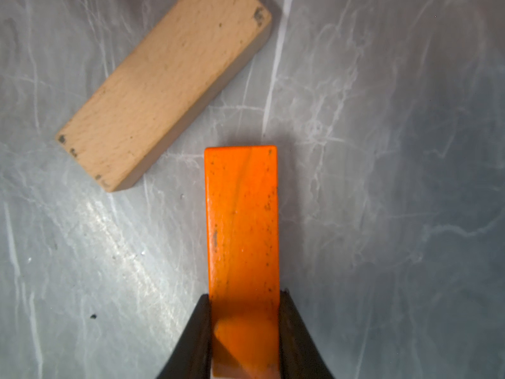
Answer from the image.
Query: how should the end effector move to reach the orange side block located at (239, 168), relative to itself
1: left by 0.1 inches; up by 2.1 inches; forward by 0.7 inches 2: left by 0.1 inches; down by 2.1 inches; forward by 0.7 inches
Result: 1
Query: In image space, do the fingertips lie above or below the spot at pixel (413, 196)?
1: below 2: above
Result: 1
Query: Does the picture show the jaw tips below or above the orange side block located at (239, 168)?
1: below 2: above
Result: 1
